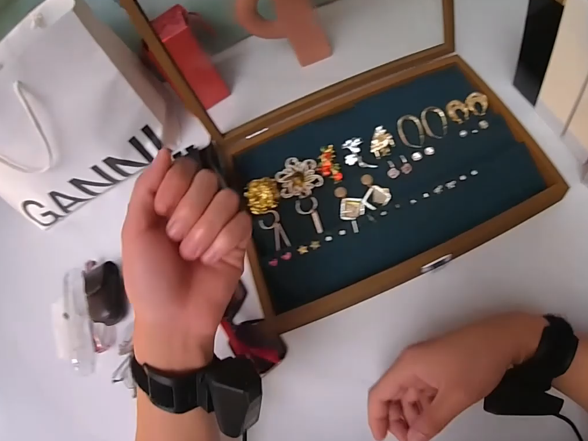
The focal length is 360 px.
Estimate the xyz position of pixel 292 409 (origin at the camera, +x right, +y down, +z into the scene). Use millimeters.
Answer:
(-7, 200, 341)

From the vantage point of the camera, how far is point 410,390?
28.1cm

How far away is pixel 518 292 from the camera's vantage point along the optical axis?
0.332 m

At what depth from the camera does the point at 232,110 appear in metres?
0.545

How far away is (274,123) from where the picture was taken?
458 millimetres

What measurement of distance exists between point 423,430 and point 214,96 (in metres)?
0.535

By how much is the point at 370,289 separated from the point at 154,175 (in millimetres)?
224

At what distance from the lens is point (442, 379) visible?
0.754 feet

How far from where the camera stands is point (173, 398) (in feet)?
0.707

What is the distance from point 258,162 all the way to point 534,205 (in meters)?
0.330

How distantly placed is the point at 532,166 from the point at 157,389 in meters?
0.427

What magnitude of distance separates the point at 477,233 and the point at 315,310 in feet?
0.591

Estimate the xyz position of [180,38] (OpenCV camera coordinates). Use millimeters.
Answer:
(-171, -255, 447)

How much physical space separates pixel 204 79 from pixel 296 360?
423 millimetres

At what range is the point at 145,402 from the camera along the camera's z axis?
0.231 m

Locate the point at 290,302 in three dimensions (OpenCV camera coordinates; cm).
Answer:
(-0.4, 8.1, 35.1)

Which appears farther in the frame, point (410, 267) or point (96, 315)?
point (96, 315)

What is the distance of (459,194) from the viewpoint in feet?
1.139

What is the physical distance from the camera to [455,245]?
0.326 metres
